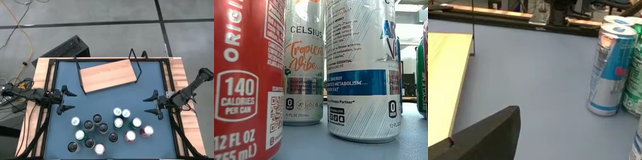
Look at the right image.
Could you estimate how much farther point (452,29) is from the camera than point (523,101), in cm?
about 30.2 centimeters
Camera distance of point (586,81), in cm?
about 45.9 centimeters
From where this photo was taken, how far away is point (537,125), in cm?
about 34.7 centimeters
